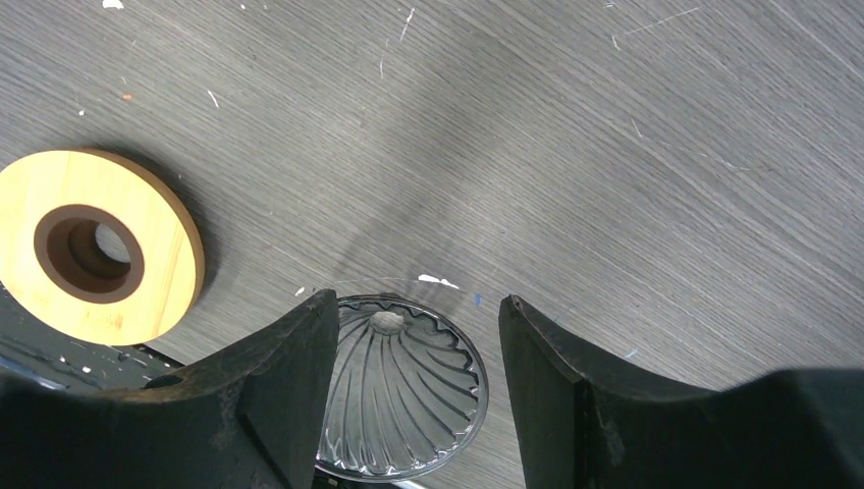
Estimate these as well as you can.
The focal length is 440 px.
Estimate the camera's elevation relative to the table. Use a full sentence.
The lens's height over the table is 25.6 centimetres.
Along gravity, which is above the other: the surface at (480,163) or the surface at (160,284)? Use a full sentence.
Of the surface at (480,163) and the surface at (160,284), the surface at (160,284) is higher.
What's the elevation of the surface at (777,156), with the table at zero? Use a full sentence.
The surface at (777,156) is 0.0 centimetres above the table.
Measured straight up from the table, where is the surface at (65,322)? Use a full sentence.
Measured up from the table, the surface at (65,322) is at 2.6 centimetres.
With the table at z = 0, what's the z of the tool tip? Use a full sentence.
To bring its tips level with the table, the hand must descend 12.3 centimetres.
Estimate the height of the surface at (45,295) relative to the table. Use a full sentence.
Measured up from the table, the surface at (45,295) is at 2.7 centimetres.
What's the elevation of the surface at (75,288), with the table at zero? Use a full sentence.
The surface at (75,288) is 2.7 centimetres above the table.
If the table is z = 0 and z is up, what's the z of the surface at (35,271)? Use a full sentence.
Measured up from the table, the surface at (35,271) is at 2.7 centimetres.
